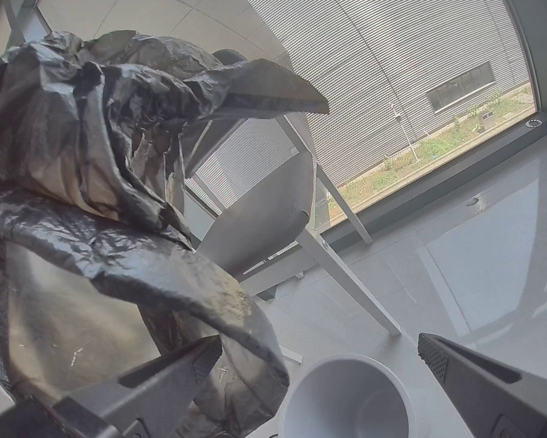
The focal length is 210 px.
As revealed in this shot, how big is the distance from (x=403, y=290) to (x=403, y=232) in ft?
0.78

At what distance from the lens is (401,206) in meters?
0.66

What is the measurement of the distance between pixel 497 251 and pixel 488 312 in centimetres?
17.7

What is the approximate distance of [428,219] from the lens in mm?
588

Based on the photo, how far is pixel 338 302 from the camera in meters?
0.64

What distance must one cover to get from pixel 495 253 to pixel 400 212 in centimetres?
36.3

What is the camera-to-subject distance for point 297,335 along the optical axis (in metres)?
0.67

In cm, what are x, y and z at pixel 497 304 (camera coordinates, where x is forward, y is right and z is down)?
(26.7, 48.9, 18.8)

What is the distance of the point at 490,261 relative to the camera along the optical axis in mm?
337

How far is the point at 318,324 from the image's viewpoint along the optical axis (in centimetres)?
63.8

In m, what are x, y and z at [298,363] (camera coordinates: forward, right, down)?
(0.573, 0.063, 0.462)

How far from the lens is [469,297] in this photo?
33.2 centimetres

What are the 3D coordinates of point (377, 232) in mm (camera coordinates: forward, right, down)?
(725, 395, 48)

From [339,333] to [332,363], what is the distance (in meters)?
0.32

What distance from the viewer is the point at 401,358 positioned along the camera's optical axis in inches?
14.40

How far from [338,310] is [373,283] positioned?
14.5cm

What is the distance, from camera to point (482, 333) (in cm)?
25.7

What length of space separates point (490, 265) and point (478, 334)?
185 mm
